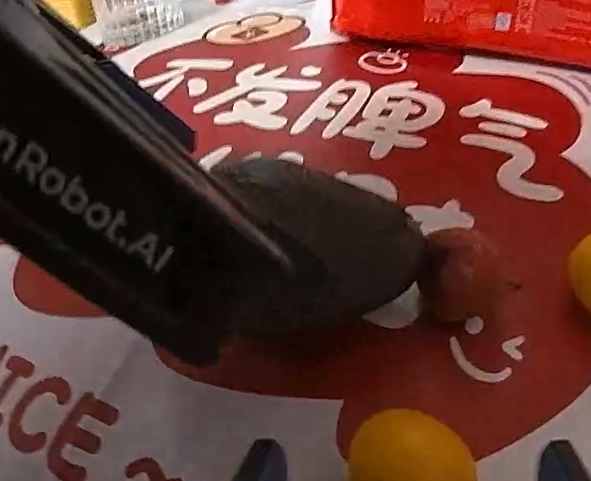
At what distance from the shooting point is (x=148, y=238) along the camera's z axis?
7.1 cm

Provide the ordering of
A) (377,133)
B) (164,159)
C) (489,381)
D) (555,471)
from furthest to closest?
1. (377,133)
2. (489,381)
3. (555,471)
4. (164,159)

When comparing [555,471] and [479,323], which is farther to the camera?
[479,323]

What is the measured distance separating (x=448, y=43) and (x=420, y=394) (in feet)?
0.837

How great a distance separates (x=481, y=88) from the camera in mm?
292

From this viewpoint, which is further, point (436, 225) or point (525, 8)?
point (525, 8)

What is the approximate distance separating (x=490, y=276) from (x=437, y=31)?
22.2cm

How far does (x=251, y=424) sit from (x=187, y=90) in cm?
23.5

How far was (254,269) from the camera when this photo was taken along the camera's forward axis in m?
0.080

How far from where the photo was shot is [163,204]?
0.070m

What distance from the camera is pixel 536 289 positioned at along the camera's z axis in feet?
0.587

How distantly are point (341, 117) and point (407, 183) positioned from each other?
0.221ft

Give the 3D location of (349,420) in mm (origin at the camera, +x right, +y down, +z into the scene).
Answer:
(16, 55, 152)

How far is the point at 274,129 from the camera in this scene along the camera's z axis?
0.902 ft

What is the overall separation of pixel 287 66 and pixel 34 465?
0.274m

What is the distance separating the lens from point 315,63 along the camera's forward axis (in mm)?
330

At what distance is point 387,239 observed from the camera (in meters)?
0.156

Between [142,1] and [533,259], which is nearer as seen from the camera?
[533,259]

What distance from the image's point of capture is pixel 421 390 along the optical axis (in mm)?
156

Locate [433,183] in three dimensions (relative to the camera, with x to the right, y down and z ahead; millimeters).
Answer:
(62, -27, 229)

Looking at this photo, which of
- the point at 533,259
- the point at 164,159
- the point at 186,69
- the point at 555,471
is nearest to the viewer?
the point at 164,159

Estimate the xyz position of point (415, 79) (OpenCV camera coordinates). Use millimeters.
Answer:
(70, -102, 305)

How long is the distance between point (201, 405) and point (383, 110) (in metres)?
0.189
